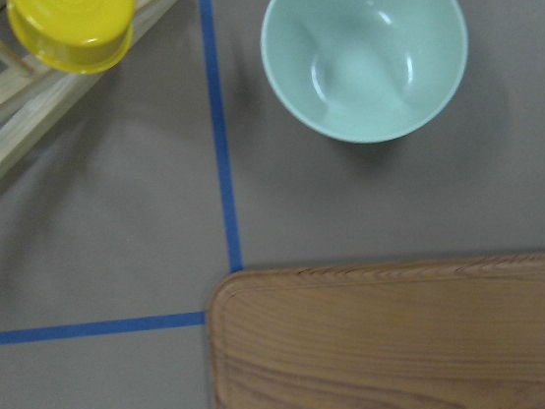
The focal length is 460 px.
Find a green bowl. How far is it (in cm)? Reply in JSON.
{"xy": [364, 59], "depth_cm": 34.7}
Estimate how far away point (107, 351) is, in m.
0.342
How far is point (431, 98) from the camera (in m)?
0.314
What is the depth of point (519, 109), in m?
0.350
